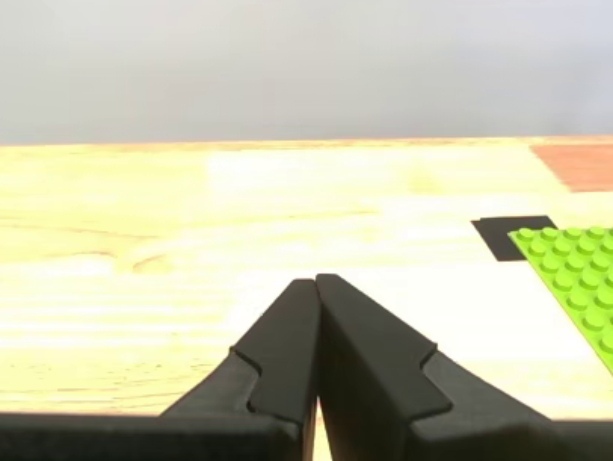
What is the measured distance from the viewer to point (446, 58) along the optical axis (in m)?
1.028

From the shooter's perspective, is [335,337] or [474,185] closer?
[335,337]

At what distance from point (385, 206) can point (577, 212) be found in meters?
0.134

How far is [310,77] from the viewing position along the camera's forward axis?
1010 millimetres

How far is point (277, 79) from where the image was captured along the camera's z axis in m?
1.002

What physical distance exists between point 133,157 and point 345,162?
16.6cm

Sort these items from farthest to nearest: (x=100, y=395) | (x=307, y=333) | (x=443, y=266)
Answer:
(x=443, y=266), (x=100, y=395), (x=307, y=333)

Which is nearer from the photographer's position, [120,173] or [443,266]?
[443,266]

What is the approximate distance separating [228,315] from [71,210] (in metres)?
0.148

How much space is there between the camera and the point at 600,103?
1.124 metres

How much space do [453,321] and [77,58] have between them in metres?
0.815

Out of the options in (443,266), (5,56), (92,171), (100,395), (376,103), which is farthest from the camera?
(376,103)

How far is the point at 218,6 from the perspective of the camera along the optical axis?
91.7cm

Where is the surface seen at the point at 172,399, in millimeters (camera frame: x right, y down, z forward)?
(-60, 76, 269)

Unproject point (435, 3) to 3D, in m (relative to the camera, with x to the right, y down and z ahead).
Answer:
(0.212, -0.372, 0.971)

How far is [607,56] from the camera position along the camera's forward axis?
107.1cm

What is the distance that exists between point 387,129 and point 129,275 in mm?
818

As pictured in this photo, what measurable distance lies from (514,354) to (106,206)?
0.874ft

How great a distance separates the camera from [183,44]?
0.942m

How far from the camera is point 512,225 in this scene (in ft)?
1.340

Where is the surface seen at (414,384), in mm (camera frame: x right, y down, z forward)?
(12, 17, 67)

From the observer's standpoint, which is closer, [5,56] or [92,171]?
[92,171]

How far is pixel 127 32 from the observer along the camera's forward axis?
3.005 ft
